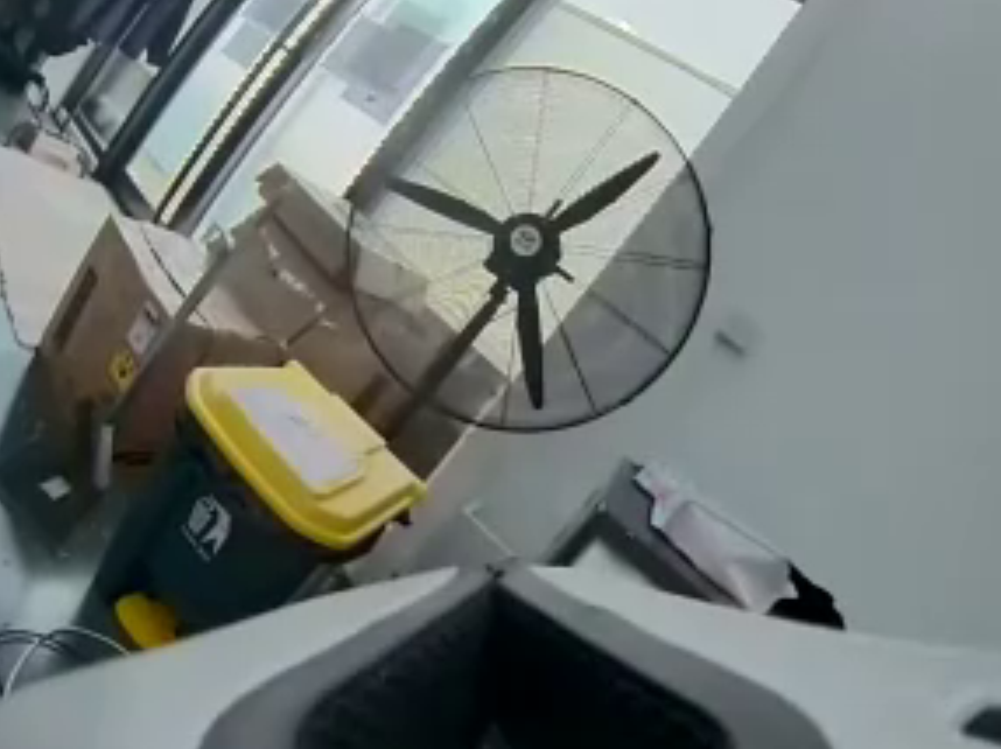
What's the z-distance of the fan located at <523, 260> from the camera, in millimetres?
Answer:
1090 millimetres
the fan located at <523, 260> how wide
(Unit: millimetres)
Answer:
834 millimetres
